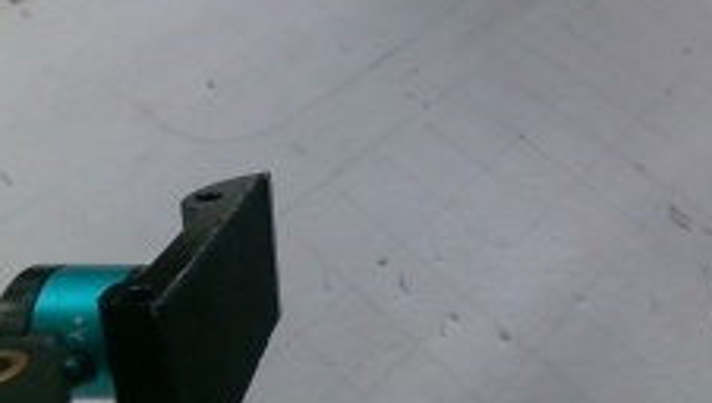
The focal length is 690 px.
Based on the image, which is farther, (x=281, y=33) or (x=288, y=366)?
(x=281, y=33)

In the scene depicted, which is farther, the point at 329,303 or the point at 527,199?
the point at 527,199

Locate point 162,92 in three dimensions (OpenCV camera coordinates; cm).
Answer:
(-6.1, -3.5, 22.7)

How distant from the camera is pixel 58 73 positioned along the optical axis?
230mm

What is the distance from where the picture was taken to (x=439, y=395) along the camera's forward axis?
0.172m

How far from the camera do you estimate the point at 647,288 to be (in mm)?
192

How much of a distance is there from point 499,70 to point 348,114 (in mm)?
59

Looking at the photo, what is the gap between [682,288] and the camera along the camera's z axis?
19.3cm

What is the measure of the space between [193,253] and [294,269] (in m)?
0.112

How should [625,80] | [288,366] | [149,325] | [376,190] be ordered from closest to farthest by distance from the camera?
[149,325] → [288,366] → [376,190] → [625,80]

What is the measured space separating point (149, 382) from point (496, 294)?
0.434ft

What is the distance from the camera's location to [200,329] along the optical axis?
79 millimetres

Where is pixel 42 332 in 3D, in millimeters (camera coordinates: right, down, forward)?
(-33, 14, 76)

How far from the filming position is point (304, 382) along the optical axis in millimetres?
173

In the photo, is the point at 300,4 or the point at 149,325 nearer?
the point at 149,325

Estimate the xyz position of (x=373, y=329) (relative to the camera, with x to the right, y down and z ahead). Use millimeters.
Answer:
(5, 34, 182)

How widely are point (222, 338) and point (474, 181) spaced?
0.139 meters

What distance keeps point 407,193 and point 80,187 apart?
3.71 inches

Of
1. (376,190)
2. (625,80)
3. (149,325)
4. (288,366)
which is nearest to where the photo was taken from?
(149,325)

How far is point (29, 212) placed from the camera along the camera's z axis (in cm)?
19.9

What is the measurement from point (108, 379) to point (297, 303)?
110mm

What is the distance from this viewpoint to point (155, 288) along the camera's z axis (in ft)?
0.240

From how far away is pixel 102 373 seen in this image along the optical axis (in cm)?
7.6
